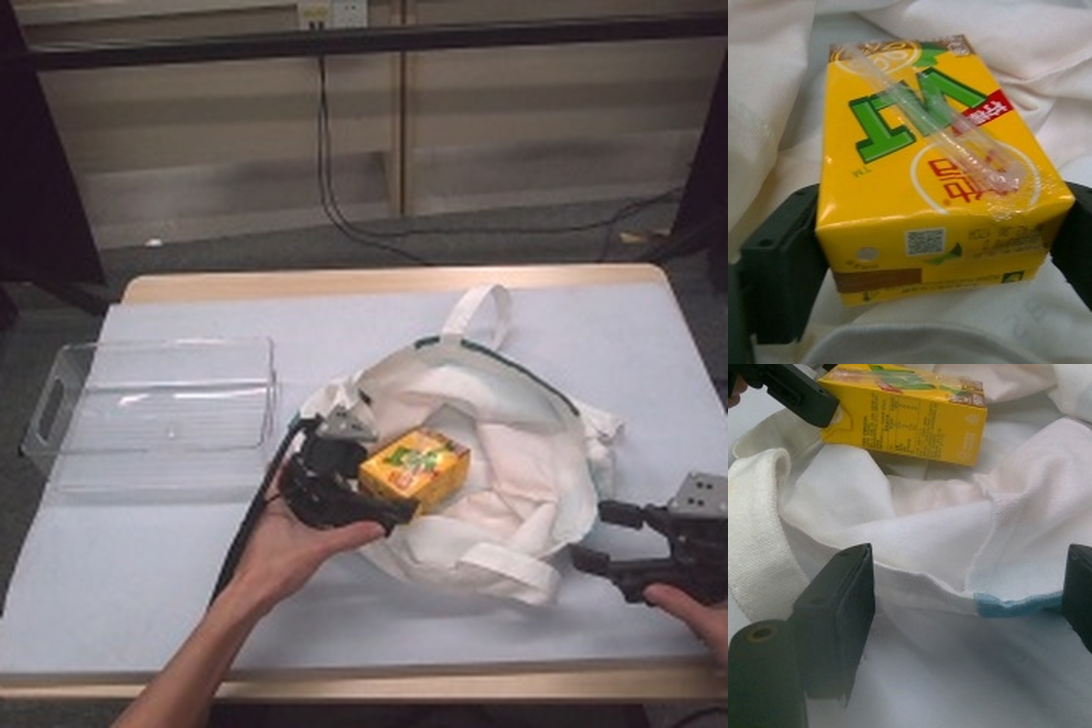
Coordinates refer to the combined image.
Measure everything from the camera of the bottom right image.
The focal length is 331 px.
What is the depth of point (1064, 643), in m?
0.151
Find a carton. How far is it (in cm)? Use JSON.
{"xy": [912, 411], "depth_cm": 20.6}
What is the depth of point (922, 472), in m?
0.240
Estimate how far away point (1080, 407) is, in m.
0.212
